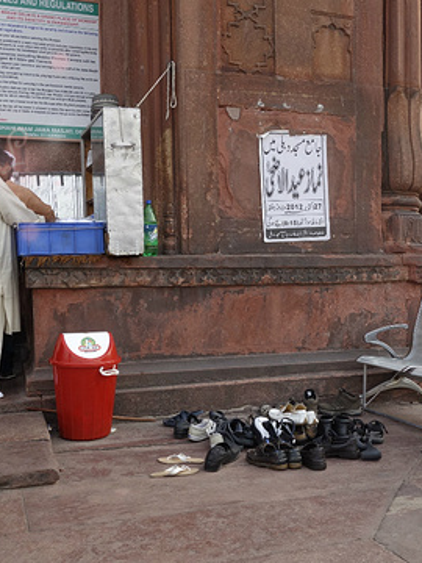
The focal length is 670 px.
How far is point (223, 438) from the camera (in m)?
3.985
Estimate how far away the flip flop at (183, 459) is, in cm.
388.1
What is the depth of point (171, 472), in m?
3.688
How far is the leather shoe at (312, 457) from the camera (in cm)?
382.5
